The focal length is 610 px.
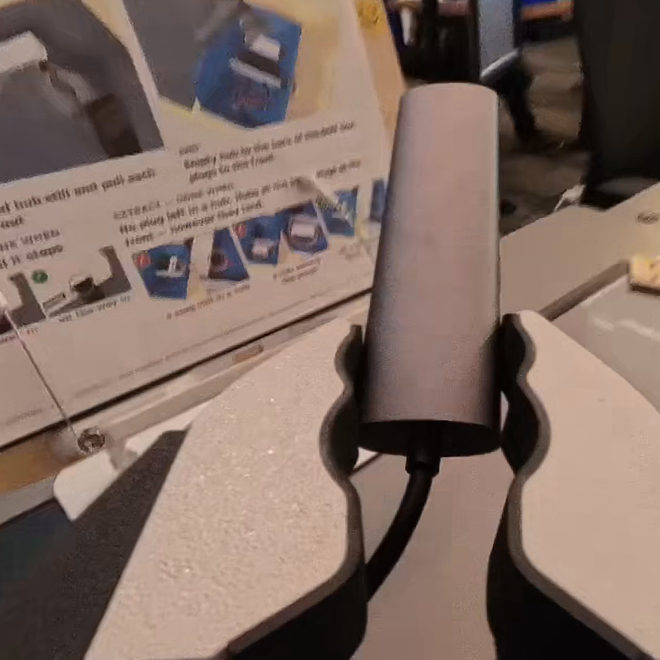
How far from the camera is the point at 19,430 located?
0.31 m

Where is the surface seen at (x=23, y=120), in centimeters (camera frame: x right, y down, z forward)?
(-13.4, -9.5, 31.6)

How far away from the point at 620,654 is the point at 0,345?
31.2 cm

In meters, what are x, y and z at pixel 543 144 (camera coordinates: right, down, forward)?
(1.263, -1.068, 3.385)

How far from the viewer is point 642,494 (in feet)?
0.25

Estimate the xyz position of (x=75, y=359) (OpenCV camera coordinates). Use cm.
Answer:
(-11.9, 1.5, 32.6)

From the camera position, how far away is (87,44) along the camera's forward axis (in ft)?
1.08

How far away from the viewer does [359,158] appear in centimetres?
40.5

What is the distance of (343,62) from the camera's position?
0.40 meters

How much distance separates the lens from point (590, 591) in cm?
6.4

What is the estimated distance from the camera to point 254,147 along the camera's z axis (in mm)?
370

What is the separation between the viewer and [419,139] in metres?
0.16

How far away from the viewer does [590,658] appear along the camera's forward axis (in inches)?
2.34
